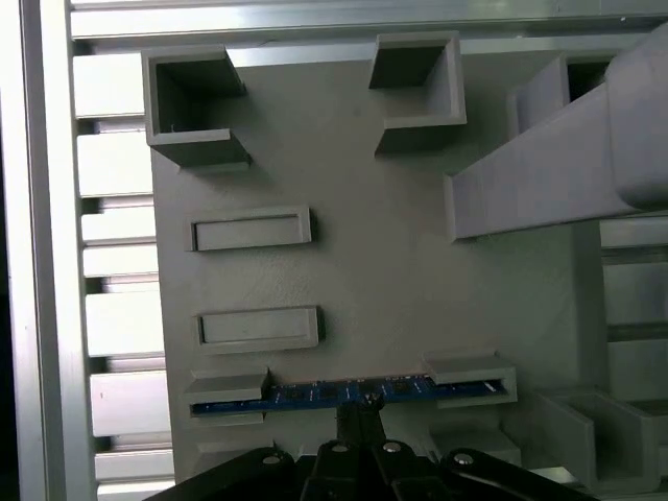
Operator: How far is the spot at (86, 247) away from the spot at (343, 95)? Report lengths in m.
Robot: Looks like 0.148 m.
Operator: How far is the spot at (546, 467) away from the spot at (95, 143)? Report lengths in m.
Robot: Looks like 0.276 m.
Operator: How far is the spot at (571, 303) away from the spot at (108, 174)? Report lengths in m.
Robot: Looks like 0.239 m.
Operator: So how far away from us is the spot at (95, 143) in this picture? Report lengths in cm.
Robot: 20.4 cm from the camera.
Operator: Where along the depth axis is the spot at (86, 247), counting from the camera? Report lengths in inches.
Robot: Approximately 8.1 in.
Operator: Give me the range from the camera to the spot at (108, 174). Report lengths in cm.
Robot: The camera is 20.4 cm from the spot at (108, 174).
